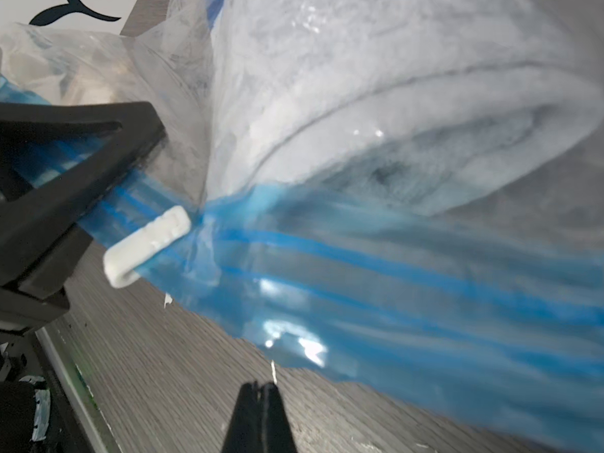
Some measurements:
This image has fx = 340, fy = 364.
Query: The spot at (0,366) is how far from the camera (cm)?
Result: 31.5
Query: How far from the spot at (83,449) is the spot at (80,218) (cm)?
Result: 22.9
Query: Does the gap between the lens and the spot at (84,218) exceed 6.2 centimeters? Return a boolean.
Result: true
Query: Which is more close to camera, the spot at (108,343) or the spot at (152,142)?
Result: spot at (152,142)
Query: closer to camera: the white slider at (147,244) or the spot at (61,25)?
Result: white slider at (147,244)
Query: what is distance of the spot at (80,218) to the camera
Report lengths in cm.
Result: 11.4
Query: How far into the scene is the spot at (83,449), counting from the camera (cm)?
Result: 25.2
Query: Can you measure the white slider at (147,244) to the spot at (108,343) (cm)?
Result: 21.8
